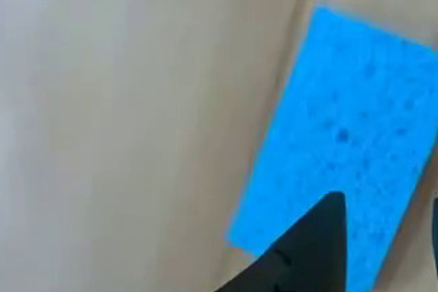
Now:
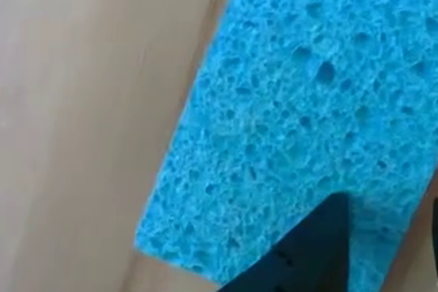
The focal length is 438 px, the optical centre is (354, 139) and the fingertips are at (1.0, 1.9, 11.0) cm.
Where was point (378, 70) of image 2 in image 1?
[375, 134]
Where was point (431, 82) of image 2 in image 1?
[408, 141]
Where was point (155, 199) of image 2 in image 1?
[238, 212]
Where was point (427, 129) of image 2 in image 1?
[407, 169]
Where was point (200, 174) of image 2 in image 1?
[266, 198]
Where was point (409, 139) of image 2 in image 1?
[395, 176]
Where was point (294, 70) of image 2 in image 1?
[324, 135]
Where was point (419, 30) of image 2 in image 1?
[400, 108]
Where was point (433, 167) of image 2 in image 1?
[411, 193]
